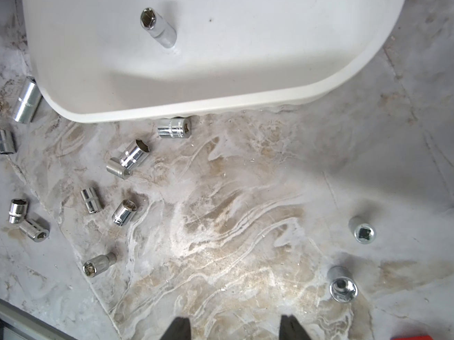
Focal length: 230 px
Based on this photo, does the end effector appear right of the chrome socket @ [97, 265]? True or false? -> true
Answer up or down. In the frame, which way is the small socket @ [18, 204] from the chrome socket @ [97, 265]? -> up
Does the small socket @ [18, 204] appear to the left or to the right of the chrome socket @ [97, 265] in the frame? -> left
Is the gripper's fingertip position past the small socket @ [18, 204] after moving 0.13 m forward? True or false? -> false
